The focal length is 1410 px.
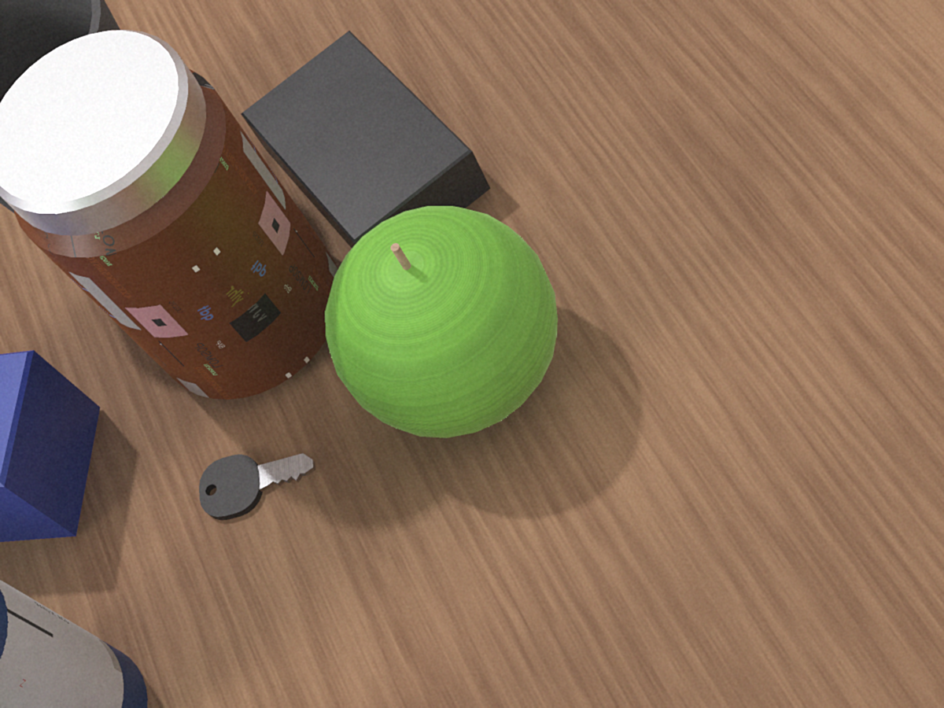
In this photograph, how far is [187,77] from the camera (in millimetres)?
386

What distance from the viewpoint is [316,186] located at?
1.556ft

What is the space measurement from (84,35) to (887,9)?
10.69 inches

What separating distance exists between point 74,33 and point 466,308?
0.191m

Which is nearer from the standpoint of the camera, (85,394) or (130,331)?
(130,331)

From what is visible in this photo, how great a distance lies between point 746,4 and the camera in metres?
0.488

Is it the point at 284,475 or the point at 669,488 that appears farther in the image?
the point at 284,475

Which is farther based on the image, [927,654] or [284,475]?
[284,475]

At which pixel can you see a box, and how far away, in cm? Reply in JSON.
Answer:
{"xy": [362, 141], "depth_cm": 47.8}

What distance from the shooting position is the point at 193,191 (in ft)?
1.274

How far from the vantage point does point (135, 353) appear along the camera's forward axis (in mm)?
493

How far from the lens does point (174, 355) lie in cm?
44.0

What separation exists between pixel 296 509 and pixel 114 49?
0.150 metres

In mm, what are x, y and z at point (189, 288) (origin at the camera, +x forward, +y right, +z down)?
(409, -82, -19)

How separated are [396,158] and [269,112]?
5.7 centimetres

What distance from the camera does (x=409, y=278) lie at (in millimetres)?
394

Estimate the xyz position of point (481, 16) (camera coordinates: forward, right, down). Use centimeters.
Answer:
(52.1, 0.4, -12.5)

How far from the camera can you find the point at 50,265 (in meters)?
0.525
